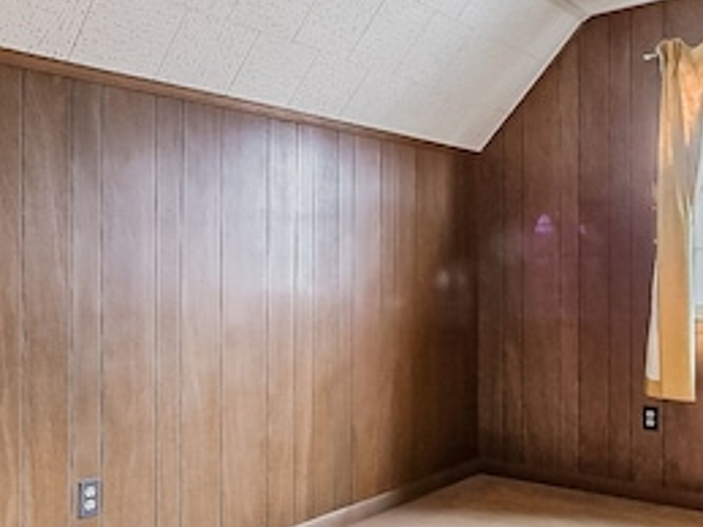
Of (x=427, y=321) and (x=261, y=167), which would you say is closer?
(x=261, y=167)

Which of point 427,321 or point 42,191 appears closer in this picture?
point 42,191

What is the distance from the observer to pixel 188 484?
2738mm

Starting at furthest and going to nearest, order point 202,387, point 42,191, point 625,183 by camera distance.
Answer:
point 625,183
point 202,387
point 42,191

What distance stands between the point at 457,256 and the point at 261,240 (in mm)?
1403

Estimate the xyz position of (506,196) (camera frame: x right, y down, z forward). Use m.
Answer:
(0.78, -0.31, 4.19)

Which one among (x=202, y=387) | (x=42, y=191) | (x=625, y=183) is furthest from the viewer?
(x=625, y=183)

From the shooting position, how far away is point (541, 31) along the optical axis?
150 inches

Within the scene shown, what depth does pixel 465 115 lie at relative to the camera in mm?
3938

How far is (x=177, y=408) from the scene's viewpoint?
2.72 m

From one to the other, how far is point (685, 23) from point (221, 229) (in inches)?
88.9

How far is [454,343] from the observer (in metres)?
4.11

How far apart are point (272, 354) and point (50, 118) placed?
1.17 meters

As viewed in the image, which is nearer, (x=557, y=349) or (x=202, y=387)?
(x=202, y=387)

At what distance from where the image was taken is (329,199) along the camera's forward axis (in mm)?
3410

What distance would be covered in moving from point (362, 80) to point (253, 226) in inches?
28.6

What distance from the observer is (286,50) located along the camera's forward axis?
2.87 metres

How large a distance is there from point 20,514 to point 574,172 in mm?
2871

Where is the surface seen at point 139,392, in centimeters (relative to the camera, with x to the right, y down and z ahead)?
(-68, 42, 260)

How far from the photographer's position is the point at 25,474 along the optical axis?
2274 mm

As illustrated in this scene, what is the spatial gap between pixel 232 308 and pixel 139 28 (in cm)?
98

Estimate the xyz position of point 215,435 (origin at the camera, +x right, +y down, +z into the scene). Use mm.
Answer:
(-482, 621, 2849)

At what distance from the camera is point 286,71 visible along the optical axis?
116 inches
